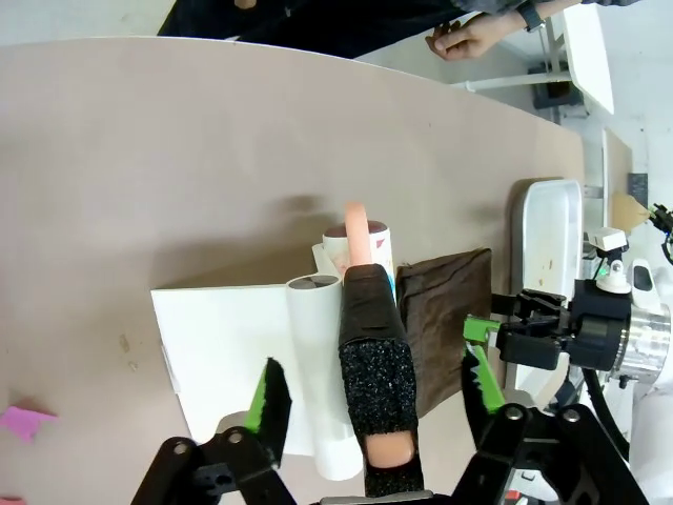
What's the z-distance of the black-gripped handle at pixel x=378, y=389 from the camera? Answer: 0.103m or so.
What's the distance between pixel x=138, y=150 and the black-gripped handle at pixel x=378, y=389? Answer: Estimated: 0.170m.
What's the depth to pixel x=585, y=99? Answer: Roughly 2.789m from the viewpoint.
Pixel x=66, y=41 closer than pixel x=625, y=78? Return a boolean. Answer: true
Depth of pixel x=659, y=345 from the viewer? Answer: Around 0.258m.
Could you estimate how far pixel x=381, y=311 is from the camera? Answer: 0.119m from the camera.
